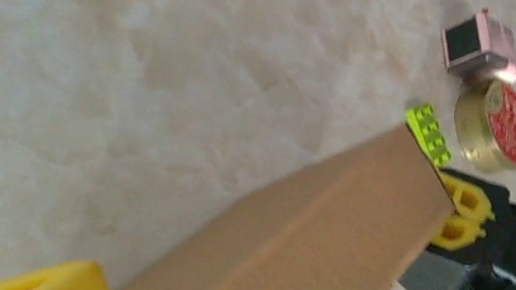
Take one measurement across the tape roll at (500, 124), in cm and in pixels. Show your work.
Physical size ≈ 9.4 cm
Opposite edges: (480, 85), (507, 170)
Size in the image = √((507 - 480)² + (170 - 85)²) = 89 px
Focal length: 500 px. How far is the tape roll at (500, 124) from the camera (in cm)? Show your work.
Distance from the camera = focal length × physical size / size in the image = 500 × 9.4 / 89 = 52.8 cm
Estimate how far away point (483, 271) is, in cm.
21.8
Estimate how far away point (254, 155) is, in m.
0.354
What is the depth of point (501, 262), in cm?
21.8
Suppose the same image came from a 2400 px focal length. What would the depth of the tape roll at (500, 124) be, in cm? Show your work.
Distance from the camera = focal length × physical size / size in the image = 2400 × 9.4 / 89 = 253.5 cm
